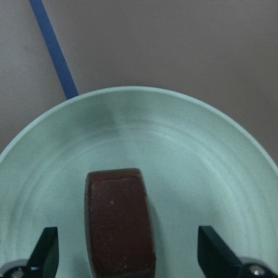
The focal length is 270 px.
**Tool tip moves 8 cm along its heading. Still short of the pale green plate at 179,151 afterwards?**
No

**What is the distance that the fingertips are from the dark reddish-brown bun at 120,219?**
2.9 cm

**sideways offset the pale green plate at 179,151 vs gripper**
Right 4.0 cm

**What's the vertical misalignment between the gripper heading and the pale green plate at 179,151, seen in the wrist cam?**
Up 4.6 cm

